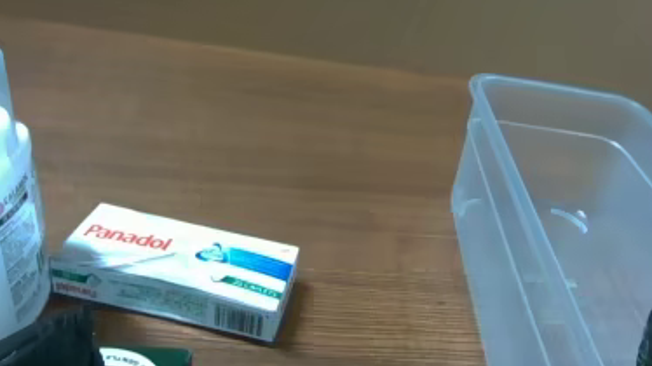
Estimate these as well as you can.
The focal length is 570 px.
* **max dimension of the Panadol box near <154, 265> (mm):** 118
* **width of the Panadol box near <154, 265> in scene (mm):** 51
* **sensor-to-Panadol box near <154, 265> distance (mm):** 288
